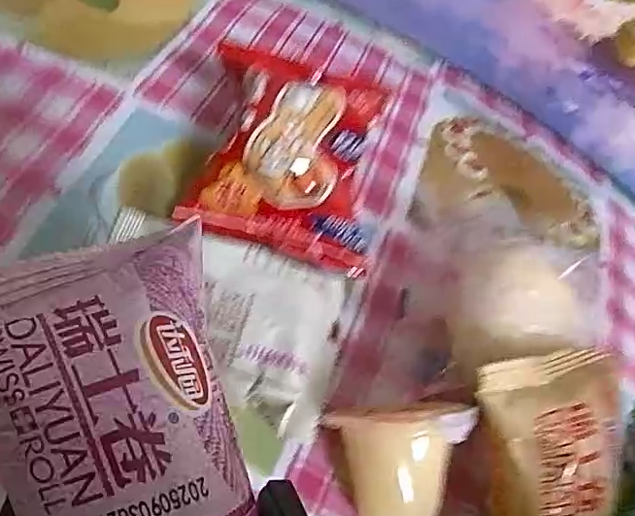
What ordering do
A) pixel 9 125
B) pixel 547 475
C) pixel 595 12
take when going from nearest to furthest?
pixel 547 475 < pixel 9 125 < pixel 595 12

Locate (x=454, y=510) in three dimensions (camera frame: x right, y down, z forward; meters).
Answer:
(0.055, 0.089, 0.201)

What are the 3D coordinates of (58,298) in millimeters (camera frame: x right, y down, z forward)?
(-43, 6, 92)

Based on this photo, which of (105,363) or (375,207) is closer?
(105,363)

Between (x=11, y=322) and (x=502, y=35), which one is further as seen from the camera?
(x=502, y=35)

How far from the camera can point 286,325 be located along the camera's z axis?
19.2cm

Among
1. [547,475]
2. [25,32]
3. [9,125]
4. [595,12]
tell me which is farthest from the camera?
[595,12]

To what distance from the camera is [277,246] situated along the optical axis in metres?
0.21

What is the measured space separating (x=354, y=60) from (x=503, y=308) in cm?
17.0

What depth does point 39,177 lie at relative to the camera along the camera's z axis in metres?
0.21

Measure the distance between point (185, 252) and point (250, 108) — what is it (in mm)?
105

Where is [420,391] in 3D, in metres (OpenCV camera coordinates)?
(0.041, 0.049, 0.221)

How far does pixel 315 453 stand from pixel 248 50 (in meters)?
0.15

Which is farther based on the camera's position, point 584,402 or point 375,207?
point 375,207

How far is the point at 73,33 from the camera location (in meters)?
0.26

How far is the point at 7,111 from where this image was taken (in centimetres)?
22.4

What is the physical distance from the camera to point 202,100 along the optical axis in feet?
0.85

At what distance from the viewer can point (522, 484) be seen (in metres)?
0.17

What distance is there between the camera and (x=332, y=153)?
0.22 m

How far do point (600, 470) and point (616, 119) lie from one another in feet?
0.79

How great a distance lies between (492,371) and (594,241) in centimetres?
18.0

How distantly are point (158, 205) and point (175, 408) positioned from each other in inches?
5.59

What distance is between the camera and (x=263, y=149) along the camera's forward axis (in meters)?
0.20
